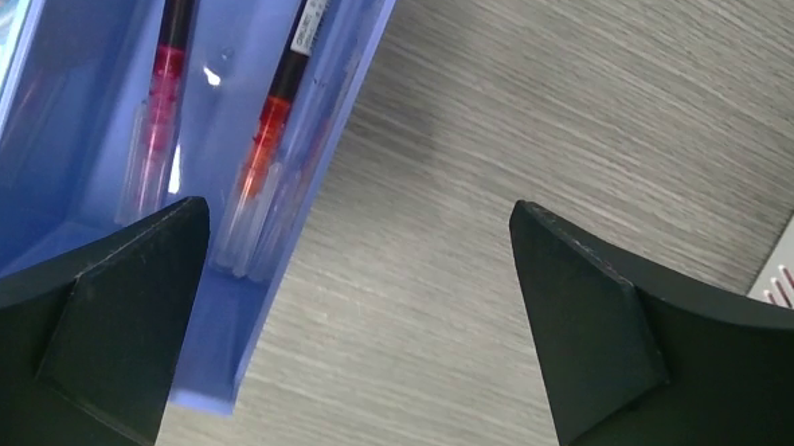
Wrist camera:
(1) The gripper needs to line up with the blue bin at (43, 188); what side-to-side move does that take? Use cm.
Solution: 9.6 cm to the left.
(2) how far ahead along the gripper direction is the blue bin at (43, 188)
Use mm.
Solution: 11 mm.
